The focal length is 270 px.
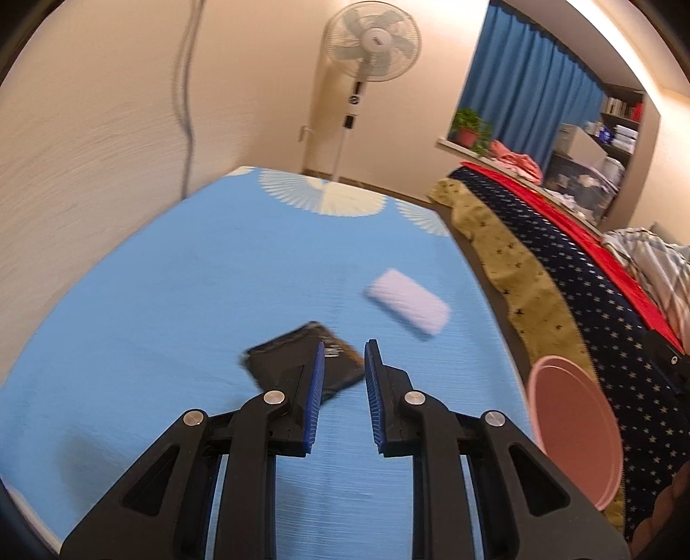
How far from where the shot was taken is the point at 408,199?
161.9 cm

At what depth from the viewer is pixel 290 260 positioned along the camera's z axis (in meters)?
0.31

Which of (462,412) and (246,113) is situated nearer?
(462,412)

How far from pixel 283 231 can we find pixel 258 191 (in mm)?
149

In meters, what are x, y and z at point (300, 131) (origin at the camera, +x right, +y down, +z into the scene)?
(-0.216, -0.727, 1.129)

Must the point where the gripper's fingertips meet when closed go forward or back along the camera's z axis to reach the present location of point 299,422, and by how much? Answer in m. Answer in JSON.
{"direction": "back", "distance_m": 0.060}

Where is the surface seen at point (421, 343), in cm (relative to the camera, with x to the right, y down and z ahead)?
(7.5, 6.2, 25.2)

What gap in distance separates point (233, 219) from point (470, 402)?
366mm

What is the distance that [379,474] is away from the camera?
141 mm

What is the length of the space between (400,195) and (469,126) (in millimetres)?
733

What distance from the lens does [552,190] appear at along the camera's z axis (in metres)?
1.84

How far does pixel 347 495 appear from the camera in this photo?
0.413ft

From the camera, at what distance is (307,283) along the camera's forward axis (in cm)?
28.3

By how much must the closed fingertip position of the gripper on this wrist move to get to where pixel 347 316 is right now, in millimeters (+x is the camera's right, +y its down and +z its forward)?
(2, -1, 127)

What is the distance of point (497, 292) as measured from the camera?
24.51 inches

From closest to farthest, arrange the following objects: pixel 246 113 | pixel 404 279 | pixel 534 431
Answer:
pixel 534 431 < pixel 404 279 < pixel 246 113

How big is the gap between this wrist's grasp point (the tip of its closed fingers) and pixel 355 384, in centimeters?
8.2

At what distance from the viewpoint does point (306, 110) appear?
3.573 ft

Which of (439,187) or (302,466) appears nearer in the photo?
(302,466)

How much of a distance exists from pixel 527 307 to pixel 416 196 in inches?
50.56

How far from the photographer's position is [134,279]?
20.9cm

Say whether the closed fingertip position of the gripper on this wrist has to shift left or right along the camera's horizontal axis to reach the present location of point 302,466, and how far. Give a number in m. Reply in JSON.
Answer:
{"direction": "left", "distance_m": 0.026}

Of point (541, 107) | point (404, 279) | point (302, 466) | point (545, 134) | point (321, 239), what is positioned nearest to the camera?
point (302, 466)

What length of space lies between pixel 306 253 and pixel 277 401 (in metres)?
0.27

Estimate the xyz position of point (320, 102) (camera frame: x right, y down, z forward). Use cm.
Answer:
(-14.2, -102.5, 126.8)

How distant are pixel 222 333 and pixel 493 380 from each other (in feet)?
0.84

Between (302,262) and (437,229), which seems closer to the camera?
(302,262)
